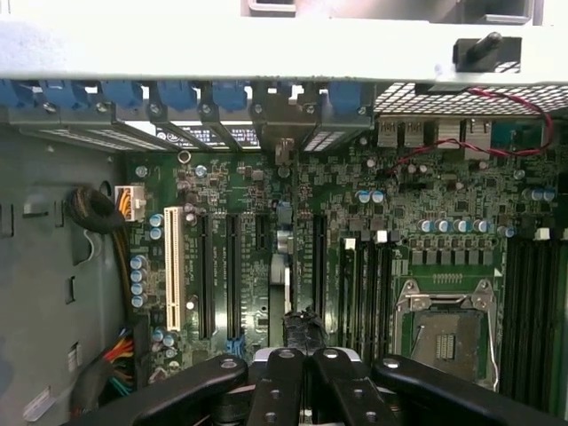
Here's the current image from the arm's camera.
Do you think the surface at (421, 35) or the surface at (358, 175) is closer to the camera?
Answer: surface at (421, 35)
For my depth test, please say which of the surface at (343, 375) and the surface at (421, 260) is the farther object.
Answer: surface at (421, 260)
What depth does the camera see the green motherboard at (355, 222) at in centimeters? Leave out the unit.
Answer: 24.9
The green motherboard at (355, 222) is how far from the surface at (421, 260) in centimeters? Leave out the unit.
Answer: 5.5
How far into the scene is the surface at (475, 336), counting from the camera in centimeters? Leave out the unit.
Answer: 25.8
